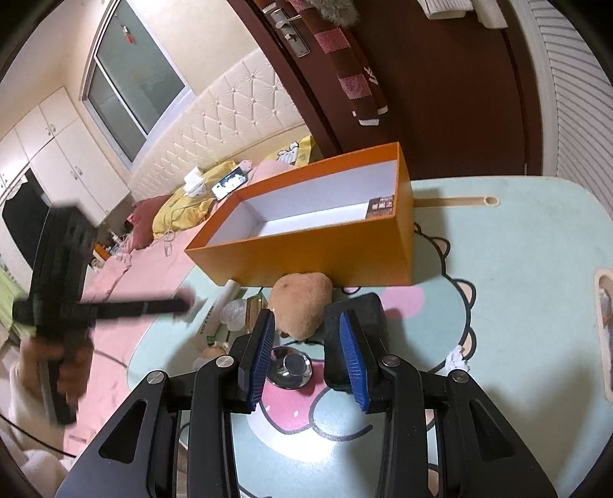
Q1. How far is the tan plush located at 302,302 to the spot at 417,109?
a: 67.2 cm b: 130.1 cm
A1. a

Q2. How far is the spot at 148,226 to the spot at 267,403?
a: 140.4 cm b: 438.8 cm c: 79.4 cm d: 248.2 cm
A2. a

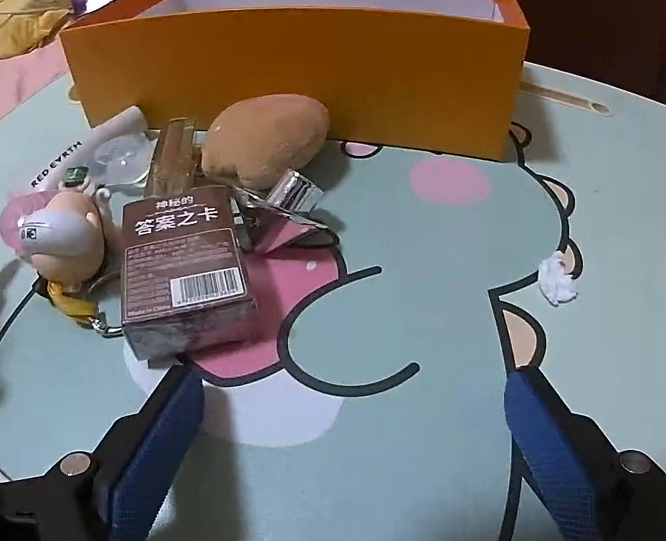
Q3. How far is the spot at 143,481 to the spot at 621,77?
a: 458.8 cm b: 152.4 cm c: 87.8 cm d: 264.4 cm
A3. c

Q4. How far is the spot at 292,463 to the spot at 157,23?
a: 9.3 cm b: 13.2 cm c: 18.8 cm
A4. c

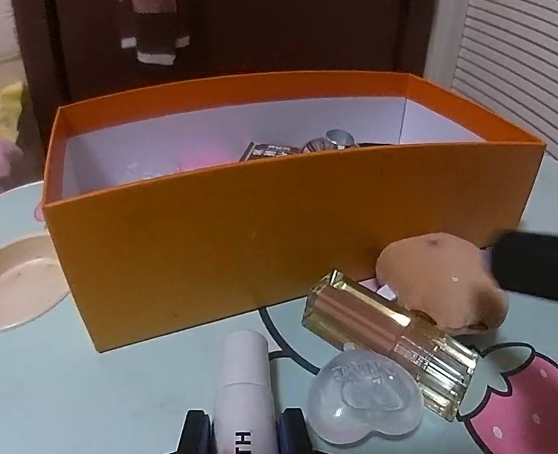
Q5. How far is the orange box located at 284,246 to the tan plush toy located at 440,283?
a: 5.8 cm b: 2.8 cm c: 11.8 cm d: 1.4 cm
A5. a

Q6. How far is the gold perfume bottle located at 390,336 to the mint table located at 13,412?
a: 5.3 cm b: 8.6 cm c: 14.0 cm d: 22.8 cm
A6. c

